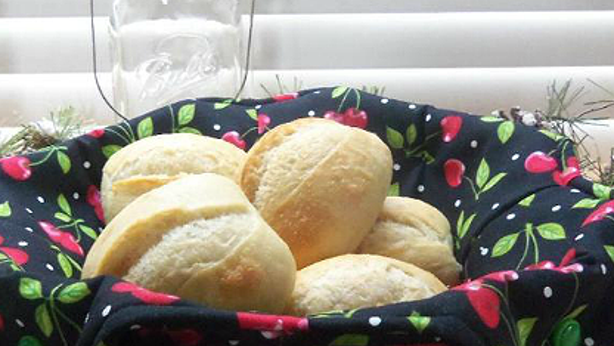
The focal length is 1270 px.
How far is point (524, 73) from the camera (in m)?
1.168
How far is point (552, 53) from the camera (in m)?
1.152
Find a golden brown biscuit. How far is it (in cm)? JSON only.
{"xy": [197, 247], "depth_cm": 56.5}
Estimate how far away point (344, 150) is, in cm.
65.9
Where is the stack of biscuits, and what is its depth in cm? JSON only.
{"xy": [269, 222], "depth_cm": 65.4}
